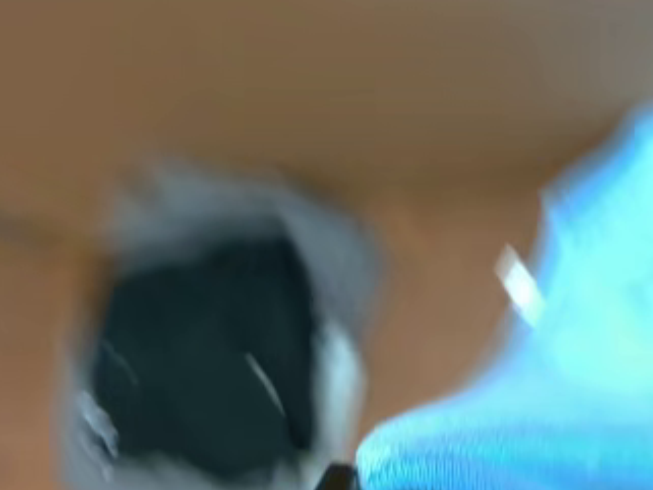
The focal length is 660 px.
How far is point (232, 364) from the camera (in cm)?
50.2
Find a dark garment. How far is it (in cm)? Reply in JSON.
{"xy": [204, 352], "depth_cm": 50.9}
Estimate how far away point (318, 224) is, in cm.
59.4
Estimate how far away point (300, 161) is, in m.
0.593
